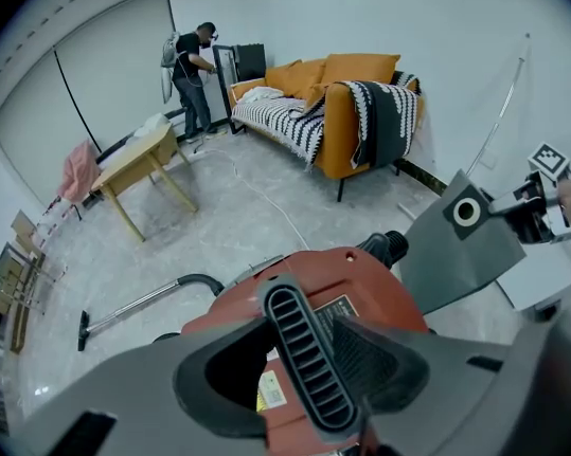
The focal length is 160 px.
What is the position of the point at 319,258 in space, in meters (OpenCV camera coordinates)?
(0.036, 0.033, 0.166)

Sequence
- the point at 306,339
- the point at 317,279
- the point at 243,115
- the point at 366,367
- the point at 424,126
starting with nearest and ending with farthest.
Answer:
the point at 366,367 → the point at 306,339 → the point at 317,279 → the point at 424,126 → the point at 243,115

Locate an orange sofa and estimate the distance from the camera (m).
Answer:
[327, 109], 0.511 m

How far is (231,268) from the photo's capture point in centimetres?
66.7

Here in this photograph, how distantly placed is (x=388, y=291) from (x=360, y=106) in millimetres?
616

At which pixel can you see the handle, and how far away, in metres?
[309,353], 0.081 metres

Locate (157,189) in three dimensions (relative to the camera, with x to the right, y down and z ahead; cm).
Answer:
(-117.2, -36.6, 127.3)

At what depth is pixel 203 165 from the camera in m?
1.387

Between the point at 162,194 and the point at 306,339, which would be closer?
the point at 306,339

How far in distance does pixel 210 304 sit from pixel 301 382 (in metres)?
0.628

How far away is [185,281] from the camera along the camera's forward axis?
62.6 centimetres

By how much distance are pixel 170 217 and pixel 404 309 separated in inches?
48.70

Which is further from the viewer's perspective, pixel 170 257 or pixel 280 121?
pixel 280 121

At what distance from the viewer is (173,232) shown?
87.2 centimetres

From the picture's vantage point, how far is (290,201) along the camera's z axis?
2.914 ft

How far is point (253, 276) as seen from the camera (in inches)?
7.15

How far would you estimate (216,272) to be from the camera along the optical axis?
0.662m

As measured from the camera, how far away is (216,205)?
0.959 metres

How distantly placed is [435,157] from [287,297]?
1.234 metres
